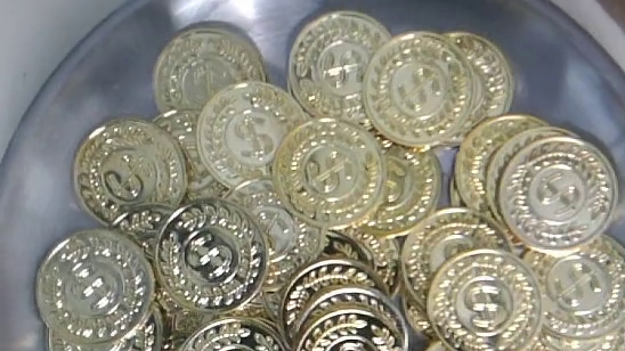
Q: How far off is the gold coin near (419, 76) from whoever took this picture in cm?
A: 16.8cm
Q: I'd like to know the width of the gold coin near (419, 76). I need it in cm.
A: 3.2cm
